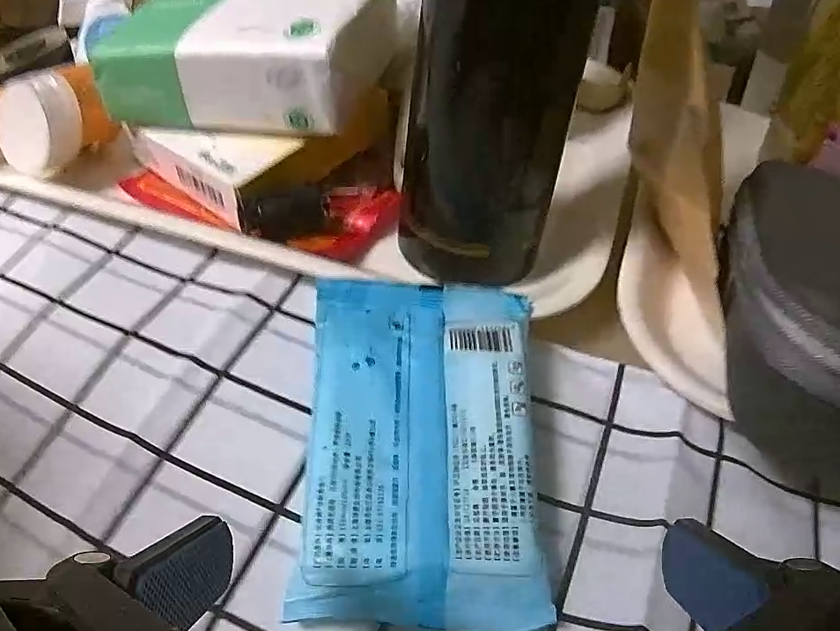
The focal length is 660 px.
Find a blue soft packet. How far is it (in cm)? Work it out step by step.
Position in the image: (425, 466)
Edges: (305, 449), (534, 465)
Size in the image = √((534 - 305)² + (465 - 449)²) = 230 px
Real size ≈ 7.2 cm
Depth = focal length · real size / size in the image = 660 · 7.2 / 230 = 20.7 cm
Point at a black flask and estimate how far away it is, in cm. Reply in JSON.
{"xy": [513, 43], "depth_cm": 20.7}
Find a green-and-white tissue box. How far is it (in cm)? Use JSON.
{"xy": [240, 52], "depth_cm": 24.8}
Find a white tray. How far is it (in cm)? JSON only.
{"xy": [47, 175], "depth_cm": 29.7}
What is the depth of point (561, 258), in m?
0.291
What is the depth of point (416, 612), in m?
0.179
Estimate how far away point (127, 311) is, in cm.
25.4
